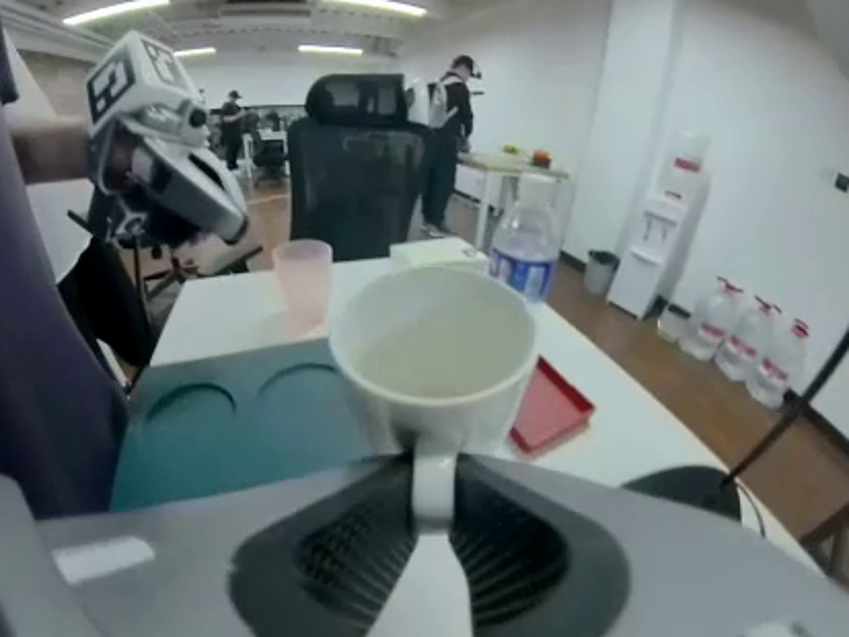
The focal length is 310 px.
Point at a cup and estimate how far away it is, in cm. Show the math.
Pixel: (301, 261)
Edges: (302, 241), (302, 325)
Size in pixels = 325 - 241 = 84 px
Actual size: about 11.9 cm
Distance = focal length * actual size / size in pixels = 310 * 11.9 / 84 = 43.9 cm
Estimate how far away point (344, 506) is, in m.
0.07
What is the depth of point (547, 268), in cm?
27.1
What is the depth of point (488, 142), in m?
3.47
